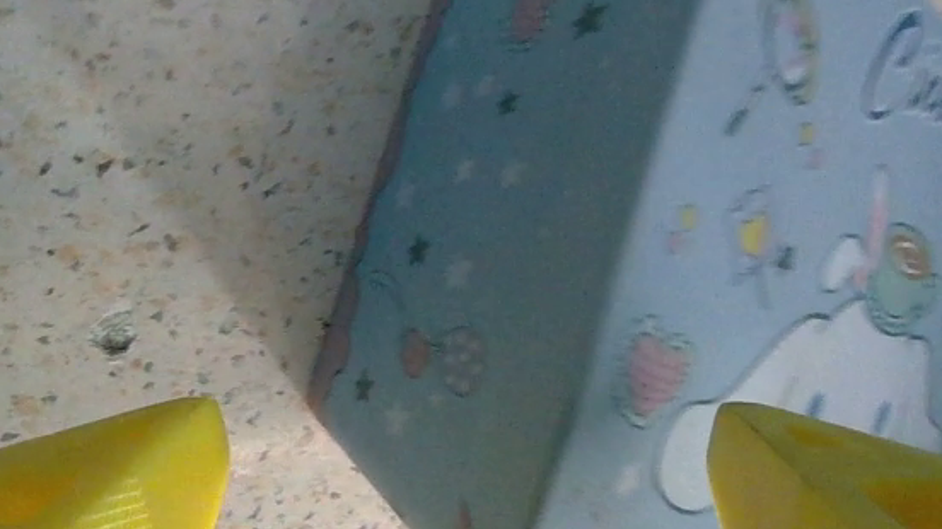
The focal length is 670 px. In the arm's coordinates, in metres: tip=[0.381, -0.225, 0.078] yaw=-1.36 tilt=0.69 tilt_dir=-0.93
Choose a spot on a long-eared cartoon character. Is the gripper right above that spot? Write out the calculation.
Long-eared cartoon character: at (850, 369)
Where the gripper would land: (289, 298)
Offset right in the picture ≈ 0.089 m
Offset up in the picture ≈ -0.012 m
Picture right, in the arm's axes = (cos(yaw), sin(yaw)) = (cos(-1.36), sin(-1.36)) = (0.209, -0.978)
Picture up, in the arm's axes = (-sin(yaw), cos(yaw)) = (0.978, 0.209)
Move = offset right × picture right + offset up × picture up = 0.089 × (0.209, -0.978) + (-0.012) × (0.978, 0.209) = (0.007, -0.090) m
New position = tip + move = (0.381, -0.225) + (0.007, -0.090) = (0.388, -0.315) m
Distance to move = √(0.007² + (-0.090)²) = 0.090 m
Lined up (within 0.02 m)? 0.090 ≥ 0.02, so no
